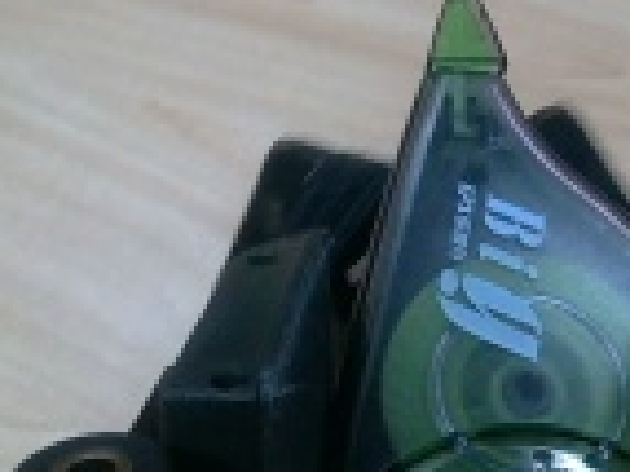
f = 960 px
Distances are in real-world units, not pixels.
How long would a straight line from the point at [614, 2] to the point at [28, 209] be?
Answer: Approx. 182 mm
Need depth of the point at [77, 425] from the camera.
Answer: Approx. 228 mm
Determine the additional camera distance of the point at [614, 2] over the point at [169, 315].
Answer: Approx. 47 mm
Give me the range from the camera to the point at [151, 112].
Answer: Approx. 284 mm
